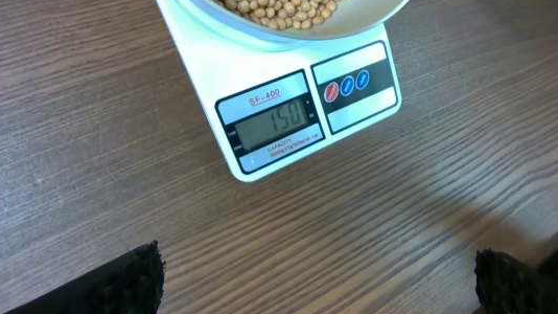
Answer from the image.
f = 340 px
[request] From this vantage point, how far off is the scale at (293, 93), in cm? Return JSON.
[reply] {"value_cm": 24}
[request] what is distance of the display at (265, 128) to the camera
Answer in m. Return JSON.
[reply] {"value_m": 0.24}
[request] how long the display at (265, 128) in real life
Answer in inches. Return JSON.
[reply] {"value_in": 2}
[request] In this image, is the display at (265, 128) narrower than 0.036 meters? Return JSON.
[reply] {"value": true}
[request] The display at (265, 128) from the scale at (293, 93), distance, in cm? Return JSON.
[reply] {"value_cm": 3}
